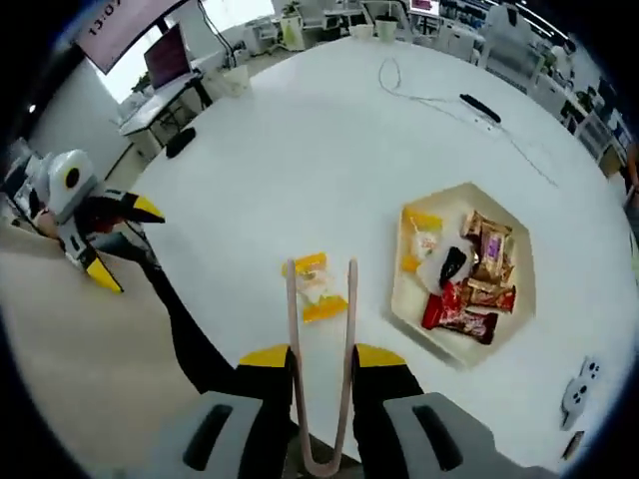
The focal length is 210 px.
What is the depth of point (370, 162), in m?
0.289
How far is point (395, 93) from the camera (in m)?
0.358
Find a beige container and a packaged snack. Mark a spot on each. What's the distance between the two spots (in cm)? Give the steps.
Beige container: pixel (451, 204), depth ≈ 23.2 cm
Packaged snack: pixel (324, 303), depth ≈ 21.3 cm
Difference across the image ≈ 20.0 cm
Depth difference = 23.2 - 21.3 = 1.9 cm
Distance = sqrt(difference across the image^2 + depth difference^2) = sqrt(20.0^2 + 1.9^2) = 20.1 cm
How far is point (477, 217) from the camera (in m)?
0.211
